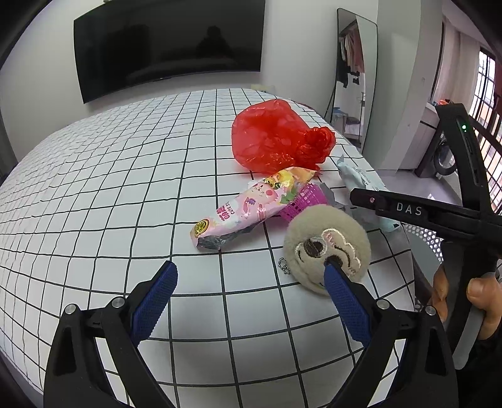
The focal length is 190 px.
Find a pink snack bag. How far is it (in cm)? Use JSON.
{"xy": [270, 194], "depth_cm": 16.7}
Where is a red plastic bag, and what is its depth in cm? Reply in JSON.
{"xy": [270, 139], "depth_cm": 22.2}
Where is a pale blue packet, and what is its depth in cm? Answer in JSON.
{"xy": [354, 177], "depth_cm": 18.3}
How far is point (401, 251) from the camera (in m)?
0.174
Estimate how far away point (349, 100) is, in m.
1.230
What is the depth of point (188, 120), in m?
0.378
